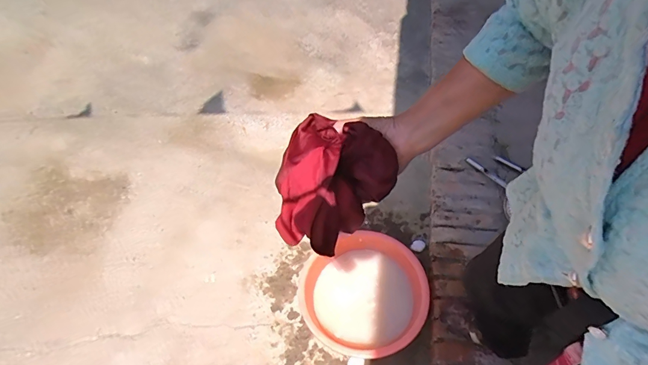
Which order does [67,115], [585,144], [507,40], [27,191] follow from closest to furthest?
[585,144] → [507,40] → [27,191] → [67,115]

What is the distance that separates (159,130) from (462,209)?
1.267 meters

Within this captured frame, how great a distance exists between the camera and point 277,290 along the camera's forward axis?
48.83 inches

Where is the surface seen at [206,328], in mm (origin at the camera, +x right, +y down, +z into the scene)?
(-355, 443, 1181)

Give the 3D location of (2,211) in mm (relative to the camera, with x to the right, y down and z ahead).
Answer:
(-1206, 107, 1474)

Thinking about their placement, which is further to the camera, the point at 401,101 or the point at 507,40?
the point at 401,101

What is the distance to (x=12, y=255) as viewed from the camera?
1369mm

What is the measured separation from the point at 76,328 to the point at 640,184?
1.438 meters

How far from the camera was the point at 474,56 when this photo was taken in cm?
43.5

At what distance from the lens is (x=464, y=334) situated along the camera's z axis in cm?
100.8

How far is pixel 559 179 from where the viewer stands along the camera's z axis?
271 mm

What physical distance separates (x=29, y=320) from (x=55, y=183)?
1.882 feet

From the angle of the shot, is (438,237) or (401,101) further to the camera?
(401,101)

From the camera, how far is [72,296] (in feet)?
4.147

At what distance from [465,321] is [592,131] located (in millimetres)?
916

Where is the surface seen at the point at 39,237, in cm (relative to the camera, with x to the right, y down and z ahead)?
(-103.1, 19.9, 142.1)

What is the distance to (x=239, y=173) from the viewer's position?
59.85 inches

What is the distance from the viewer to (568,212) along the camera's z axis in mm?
275

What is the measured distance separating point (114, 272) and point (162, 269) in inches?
6.39

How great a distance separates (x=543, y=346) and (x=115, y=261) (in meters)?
1.339

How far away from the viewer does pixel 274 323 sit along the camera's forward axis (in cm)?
118.2

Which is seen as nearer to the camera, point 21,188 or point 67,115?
point 21,188

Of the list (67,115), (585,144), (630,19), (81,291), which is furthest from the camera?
(67,115)
